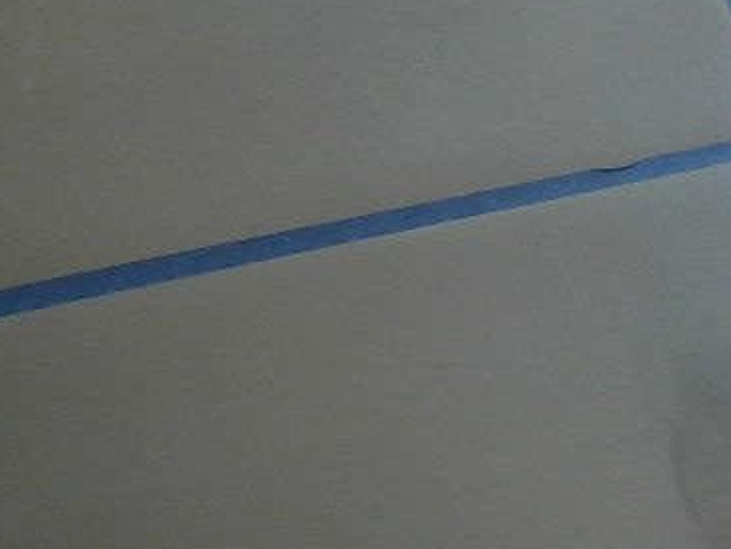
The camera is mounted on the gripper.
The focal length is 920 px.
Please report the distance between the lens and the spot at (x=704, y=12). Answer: about 18.1 inches
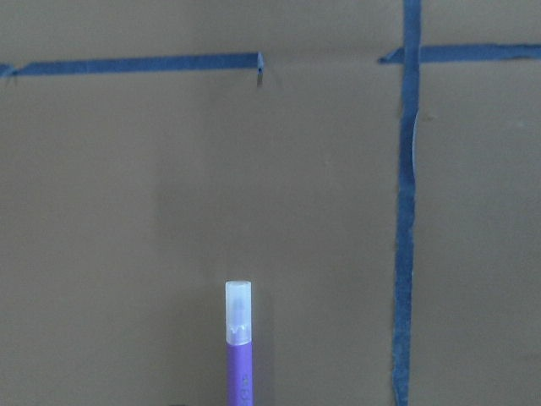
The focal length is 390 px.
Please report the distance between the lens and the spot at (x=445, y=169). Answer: about 8.9 inches
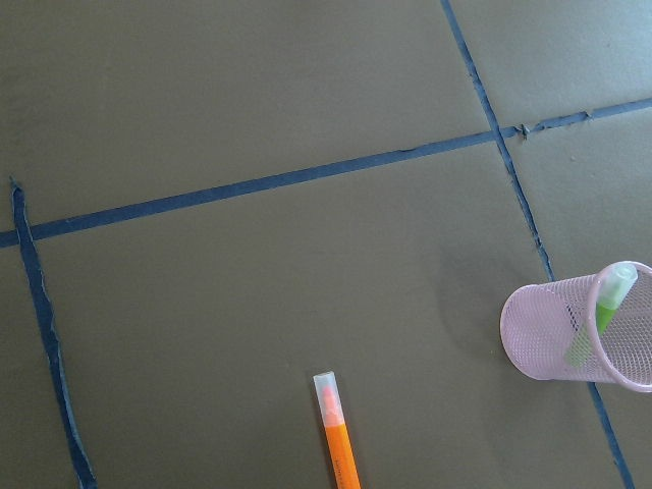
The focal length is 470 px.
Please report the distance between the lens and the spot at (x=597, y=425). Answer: about 16.5 inches
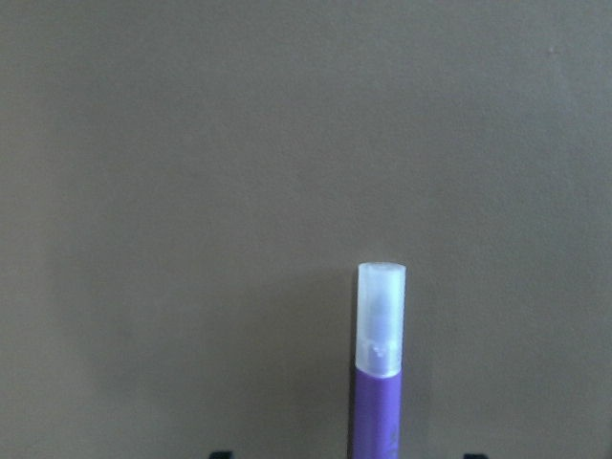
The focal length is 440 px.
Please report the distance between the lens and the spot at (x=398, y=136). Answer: about 6.0 inches
